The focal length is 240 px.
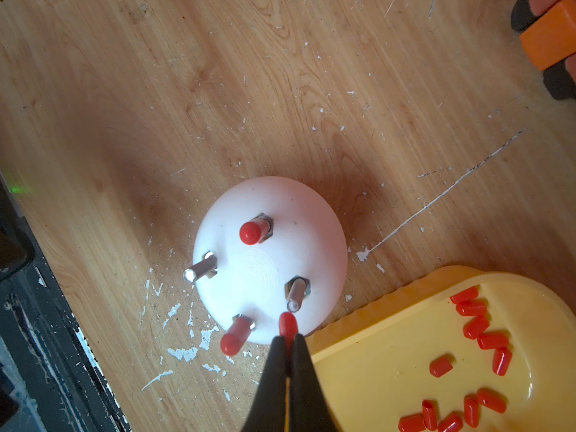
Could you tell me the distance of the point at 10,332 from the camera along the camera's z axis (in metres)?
0.33

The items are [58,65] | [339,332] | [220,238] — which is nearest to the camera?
[220,238]

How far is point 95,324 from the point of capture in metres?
0.30

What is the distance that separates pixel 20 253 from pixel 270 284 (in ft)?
1.23

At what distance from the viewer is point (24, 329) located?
324 mm

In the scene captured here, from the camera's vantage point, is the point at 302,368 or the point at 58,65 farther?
the point at 58,65

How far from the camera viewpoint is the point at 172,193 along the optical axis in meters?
0.28

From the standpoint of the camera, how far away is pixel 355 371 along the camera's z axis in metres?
0.25

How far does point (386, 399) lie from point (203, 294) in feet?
0.72

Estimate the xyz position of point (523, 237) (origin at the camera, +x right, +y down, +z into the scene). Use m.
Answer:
(0.215, 0.018, 0.221)

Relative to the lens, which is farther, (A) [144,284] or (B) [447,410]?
(A) [144,284]

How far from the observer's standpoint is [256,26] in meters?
0.25

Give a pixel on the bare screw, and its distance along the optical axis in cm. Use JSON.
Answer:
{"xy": [296, 295], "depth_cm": 12.9}

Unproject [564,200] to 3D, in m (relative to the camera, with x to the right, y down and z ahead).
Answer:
(0.246, -0.013, 0.214)

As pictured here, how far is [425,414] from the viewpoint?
23.9 cm

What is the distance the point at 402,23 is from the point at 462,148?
0.12 metres

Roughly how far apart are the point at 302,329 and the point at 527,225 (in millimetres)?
227

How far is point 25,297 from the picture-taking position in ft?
1.05

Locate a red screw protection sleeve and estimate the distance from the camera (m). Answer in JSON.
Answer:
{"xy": [288, 325], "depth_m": 0.103}
